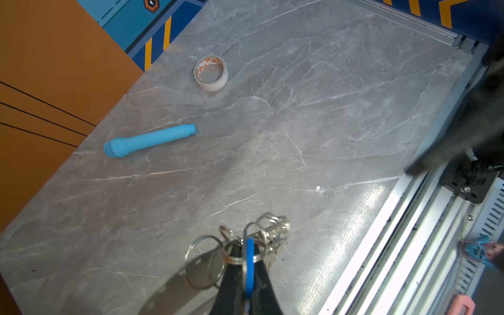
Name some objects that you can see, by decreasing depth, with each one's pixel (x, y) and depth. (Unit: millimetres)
1. white tape roll: [204, 62], 503 mm
2. blue plastic toy: [118, 147], 438 mm

